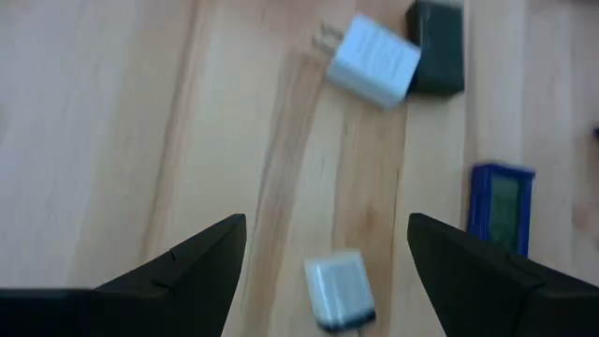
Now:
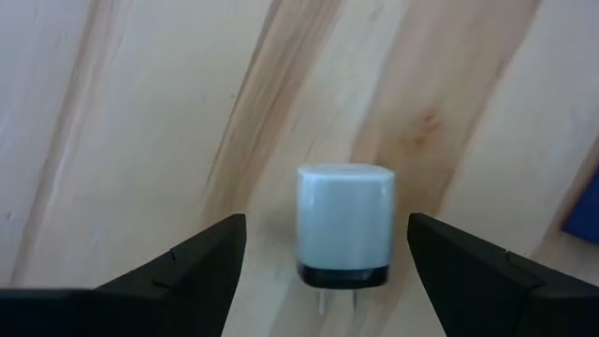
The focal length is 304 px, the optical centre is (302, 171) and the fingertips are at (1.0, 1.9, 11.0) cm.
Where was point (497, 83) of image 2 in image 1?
[399, 181]
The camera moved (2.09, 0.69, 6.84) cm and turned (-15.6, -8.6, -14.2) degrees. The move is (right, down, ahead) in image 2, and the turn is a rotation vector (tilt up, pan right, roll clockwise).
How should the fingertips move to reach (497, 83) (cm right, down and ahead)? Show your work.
Match in image 1: (399, 181)
Lens distortion: small
Corrected for the turn = (399, 181) rotated by (15.6, 8.6, 14.2) degrees = (459, 127)
Parallax in y = 127 - 83 = 44 px
Pixels from centre = 127 - 171 = -44 px
Depth = (focal length × move down - pixels from centre × move ahead) / parallax = (304 × 0.69 - (-44) × 6.84) / 44 = (209.76 - (-300.96)) / 44 = 510.72 / 44 = 11.6 cm
Right of the camera ≈ 7.6 cm
Down from the camera ≈ -3.4 cm
From the fingertips = (right, down, depth) - fingertips = (7.6, -3.4, 11.6) - (1.0, 1.9, 11.0) = (6.6, -5.3, 0.6) cm
Is that point where the fingertips would close? no
